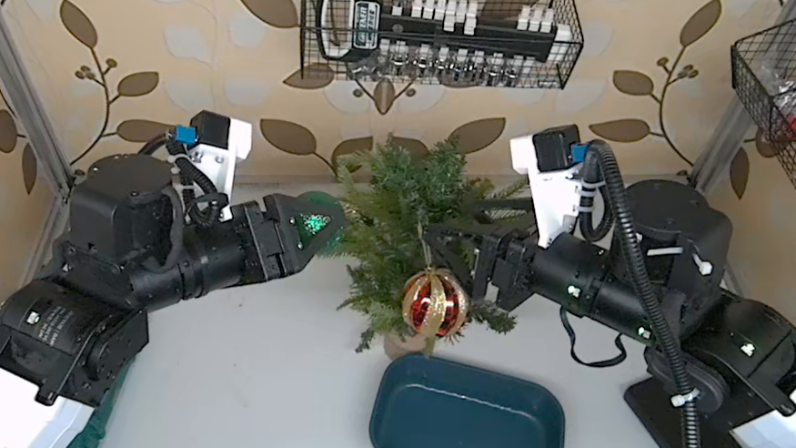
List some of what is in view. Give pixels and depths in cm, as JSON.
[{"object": "black socket set holder", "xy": [443, 35], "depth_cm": 85.2}, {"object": "teal plastic tray", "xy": [468, 429], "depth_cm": 92.8}]
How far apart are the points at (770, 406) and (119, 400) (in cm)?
79.6
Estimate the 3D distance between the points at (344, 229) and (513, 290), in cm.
15.3
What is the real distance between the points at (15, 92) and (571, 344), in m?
0.969
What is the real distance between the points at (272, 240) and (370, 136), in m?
0.702
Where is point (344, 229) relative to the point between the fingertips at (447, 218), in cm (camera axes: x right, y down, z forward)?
-9.6, 1.1, -3.5
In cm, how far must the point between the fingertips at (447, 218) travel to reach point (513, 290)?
10.9
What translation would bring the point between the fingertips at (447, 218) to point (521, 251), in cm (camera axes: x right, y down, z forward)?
4.2, 3.1, -10.1
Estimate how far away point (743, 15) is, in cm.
100.9
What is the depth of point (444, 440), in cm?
92.0
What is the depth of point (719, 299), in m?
0.501
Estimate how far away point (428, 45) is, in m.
0.880
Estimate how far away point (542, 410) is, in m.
0.902
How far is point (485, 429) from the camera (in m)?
0.934
